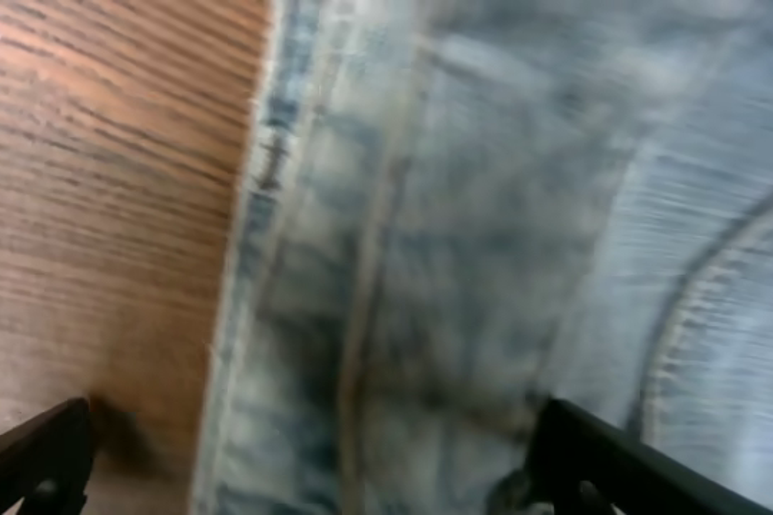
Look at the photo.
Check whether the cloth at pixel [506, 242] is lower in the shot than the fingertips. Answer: no
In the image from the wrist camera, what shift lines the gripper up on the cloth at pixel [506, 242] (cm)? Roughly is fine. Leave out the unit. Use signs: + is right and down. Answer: 5, -3
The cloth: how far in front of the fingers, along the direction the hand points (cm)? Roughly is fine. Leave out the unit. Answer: 3
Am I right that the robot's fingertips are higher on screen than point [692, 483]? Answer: yes
